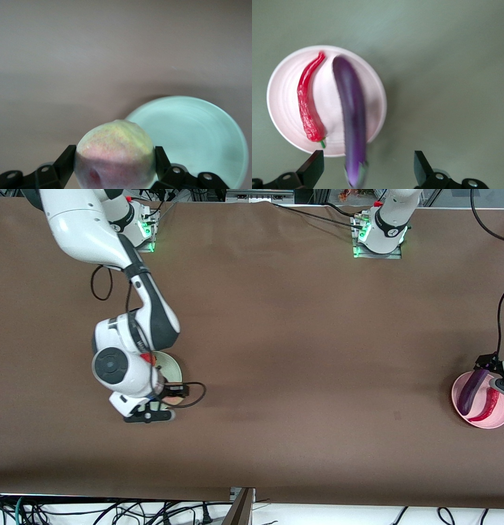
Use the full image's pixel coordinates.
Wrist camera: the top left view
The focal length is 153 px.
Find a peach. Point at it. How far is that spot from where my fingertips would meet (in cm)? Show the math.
Where the fingertips would meet: at (116, 150), depth ≈ 16.4 cm
Peach: at (114, 152), depth ≈ 12.2 cm
Ahead = object depth - fingertip depth = 12.2 - 16.4 = -4.2 cm
Right of the fingertips ≈ 0.1 cm
Down from the fingertips ≈ -1.4 cm
Total distance = √(ahead² + right² + down²) = √((-4.2)² + 0.1² + (-1.4)²) = 4.4 cm
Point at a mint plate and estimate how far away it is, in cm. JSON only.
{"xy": [197, 134], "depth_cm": 27.1}
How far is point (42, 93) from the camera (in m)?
0.28
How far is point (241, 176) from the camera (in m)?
0.26
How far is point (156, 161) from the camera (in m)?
0.14
